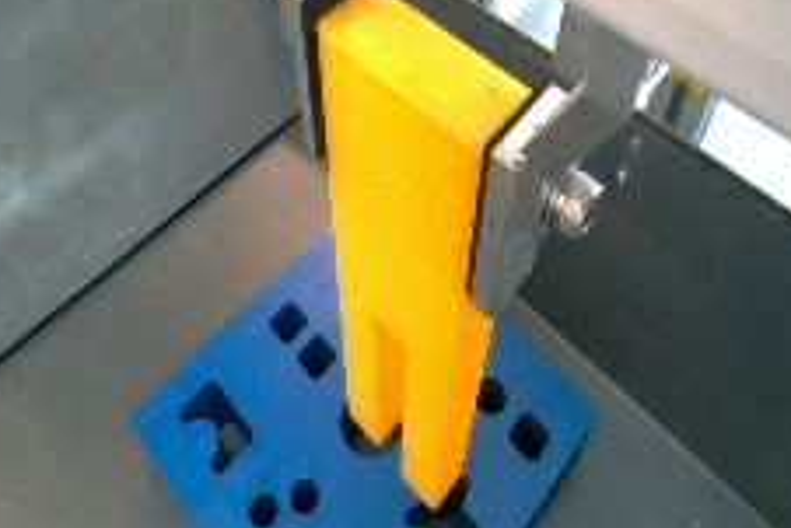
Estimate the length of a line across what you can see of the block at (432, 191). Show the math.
Actual size ~ 14.1 cm
Opposite edges: (418, 11), (455, 479)
Size in pixels = sqrt((455 - 418)**2 + (479 - 11)**2) = 469 px
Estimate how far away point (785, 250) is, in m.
0.310
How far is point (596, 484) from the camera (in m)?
0.388
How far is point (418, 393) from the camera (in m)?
0.186
